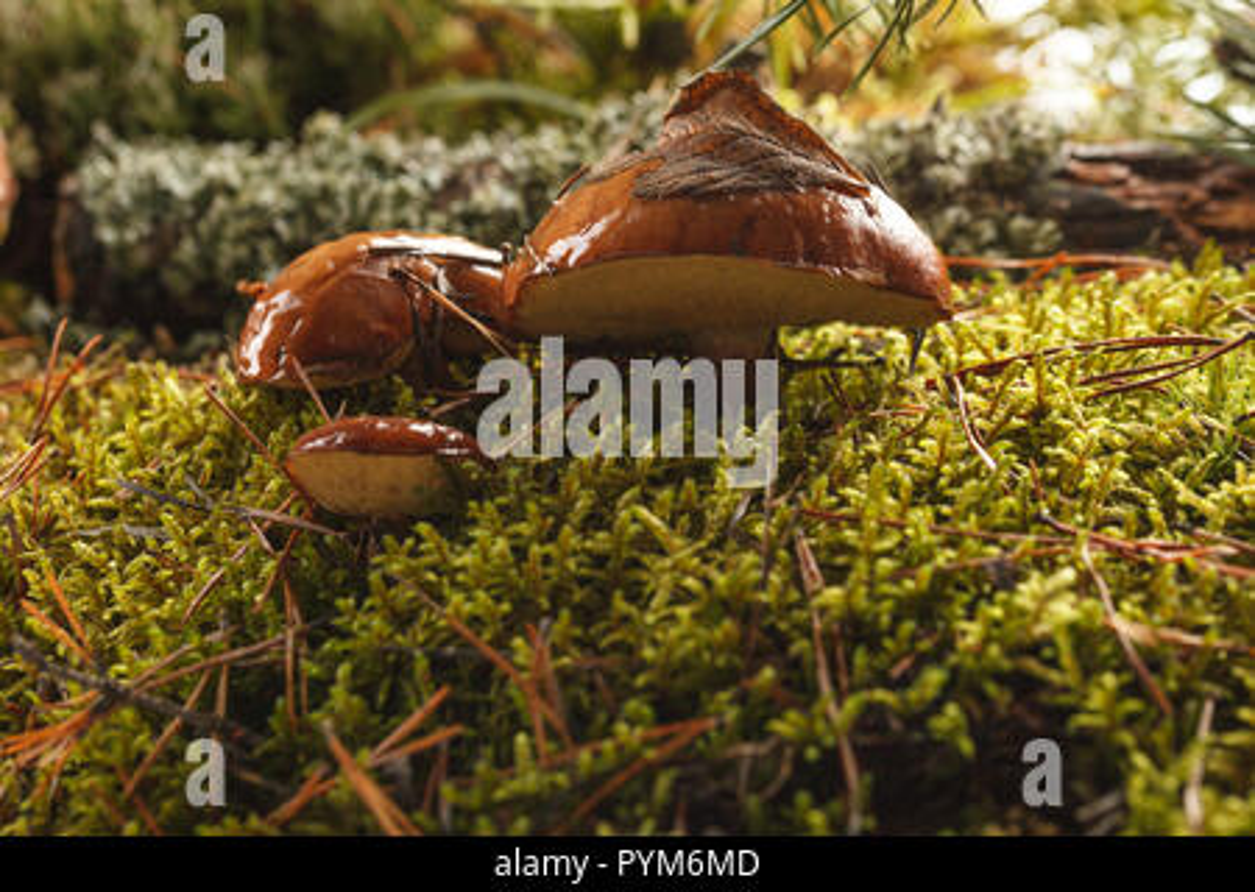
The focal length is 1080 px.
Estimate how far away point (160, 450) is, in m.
0.200
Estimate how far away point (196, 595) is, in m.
0.162
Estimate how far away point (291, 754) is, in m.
0.144
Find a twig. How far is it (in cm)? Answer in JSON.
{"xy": [826, 684], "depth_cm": 13.5}
